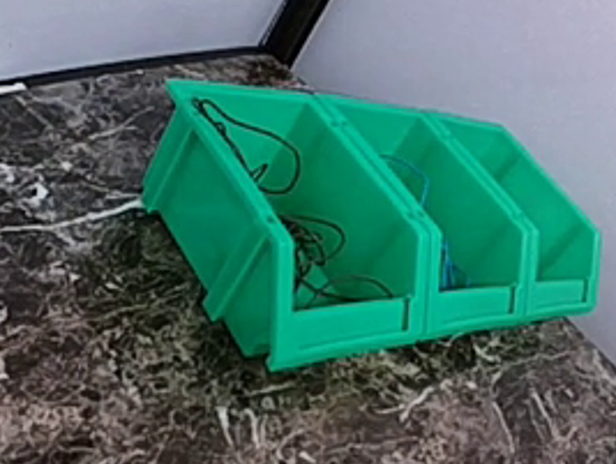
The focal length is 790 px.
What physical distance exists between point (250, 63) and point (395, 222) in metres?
0.320

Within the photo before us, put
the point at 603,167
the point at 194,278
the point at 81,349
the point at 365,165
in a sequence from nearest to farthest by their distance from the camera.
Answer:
the point at 81,349 → the point at 194,278 → the point at 365,165 → the point at 603,167

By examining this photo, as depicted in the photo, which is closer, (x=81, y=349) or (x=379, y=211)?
(x=81, y=349)

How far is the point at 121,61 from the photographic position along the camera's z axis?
671 mm

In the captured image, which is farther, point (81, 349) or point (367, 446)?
point (367, 446)

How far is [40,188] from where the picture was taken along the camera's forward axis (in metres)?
0.460

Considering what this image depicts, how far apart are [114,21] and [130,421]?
0.378 meters

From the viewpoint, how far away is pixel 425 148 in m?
0.616

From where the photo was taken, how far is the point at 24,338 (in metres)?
0.368

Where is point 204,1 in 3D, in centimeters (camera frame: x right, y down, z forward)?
(-9.1, -21.4, 70.7)

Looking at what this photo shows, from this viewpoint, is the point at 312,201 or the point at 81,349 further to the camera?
the point at 312,201

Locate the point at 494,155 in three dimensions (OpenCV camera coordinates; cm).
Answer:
(16.8, -7.1, 70.3)

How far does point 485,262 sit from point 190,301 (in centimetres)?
23.7

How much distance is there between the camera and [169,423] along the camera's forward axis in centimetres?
37.5

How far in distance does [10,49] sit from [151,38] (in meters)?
0.159

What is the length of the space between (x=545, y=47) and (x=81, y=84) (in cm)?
41.8

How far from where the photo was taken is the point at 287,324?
40.5 cm

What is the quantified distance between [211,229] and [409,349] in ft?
0.532

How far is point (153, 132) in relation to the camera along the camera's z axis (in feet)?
1.858

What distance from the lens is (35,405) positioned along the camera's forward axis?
0.343m

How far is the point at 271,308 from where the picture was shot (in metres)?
0.401

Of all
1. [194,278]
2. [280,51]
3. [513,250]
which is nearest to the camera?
[194,278]

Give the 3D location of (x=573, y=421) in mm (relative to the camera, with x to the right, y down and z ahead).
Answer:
(201, 135, 559)
